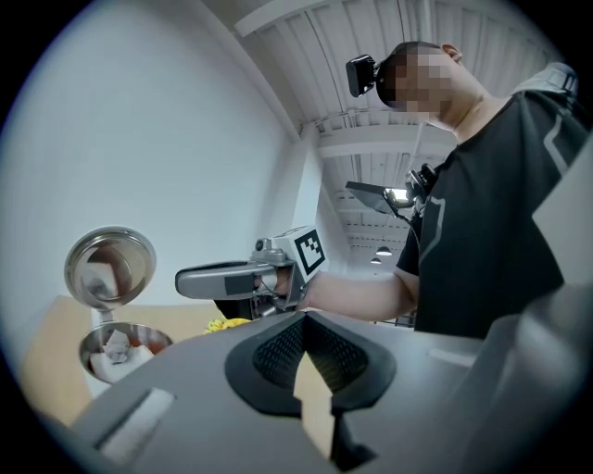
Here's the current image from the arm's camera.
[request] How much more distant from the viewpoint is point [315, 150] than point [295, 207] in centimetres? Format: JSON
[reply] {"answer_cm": 34}
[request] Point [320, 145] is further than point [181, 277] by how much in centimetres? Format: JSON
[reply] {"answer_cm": 159}
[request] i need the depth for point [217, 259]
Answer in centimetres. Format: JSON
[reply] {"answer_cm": 92}
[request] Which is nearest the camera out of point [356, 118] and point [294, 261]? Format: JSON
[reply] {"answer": "point [294, 261]"}
